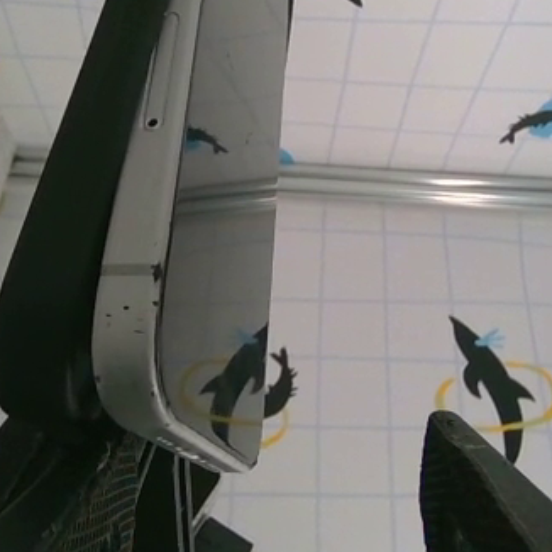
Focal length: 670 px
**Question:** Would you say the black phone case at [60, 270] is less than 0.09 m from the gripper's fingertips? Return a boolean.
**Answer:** True

